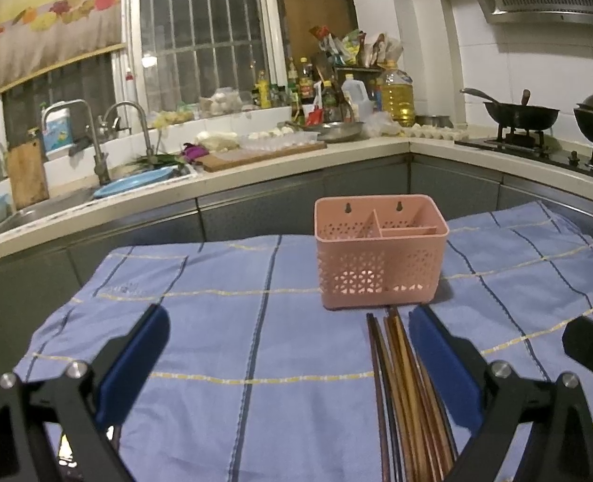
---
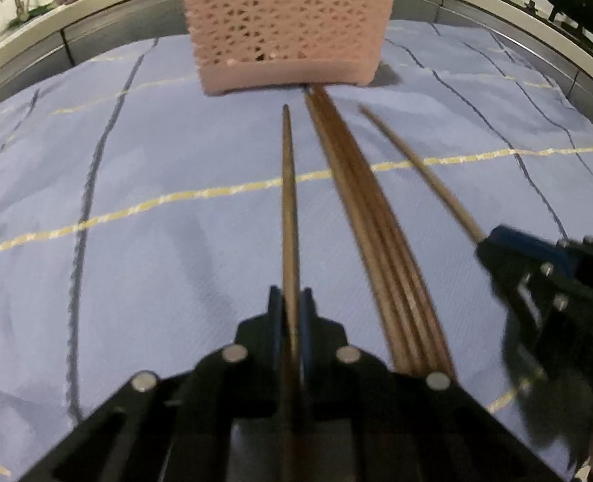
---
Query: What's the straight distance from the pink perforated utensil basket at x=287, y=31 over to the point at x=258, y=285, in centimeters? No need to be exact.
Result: Roughly 18 cm.
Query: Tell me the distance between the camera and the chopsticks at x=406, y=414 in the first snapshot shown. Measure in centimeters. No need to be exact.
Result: Its depth is about 22 cm.
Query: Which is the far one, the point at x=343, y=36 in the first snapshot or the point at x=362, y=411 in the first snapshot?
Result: That would be the point at x=343, y=36 in the first snapshot.
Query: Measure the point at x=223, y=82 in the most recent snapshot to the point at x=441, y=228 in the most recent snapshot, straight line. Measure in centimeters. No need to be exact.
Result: Close to 19 cm.
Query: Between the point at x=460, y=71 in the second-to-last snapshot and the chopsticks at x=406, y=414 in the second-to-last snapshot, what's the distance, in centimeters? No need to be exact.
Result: About 145 cm apart.
